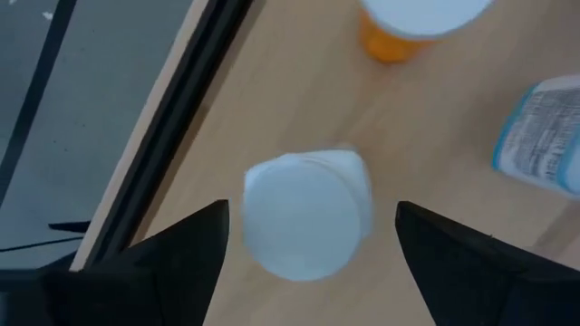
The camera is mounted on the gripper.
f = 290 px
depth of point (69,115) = 47 inches
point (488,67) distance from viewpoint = 6 inches
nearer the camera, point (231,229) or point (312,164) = Point (312,164)
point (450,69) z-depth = 6 inches
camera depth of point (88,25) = 44 inches
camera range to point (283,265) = 4 inches
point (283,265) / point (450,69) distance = 5 inches
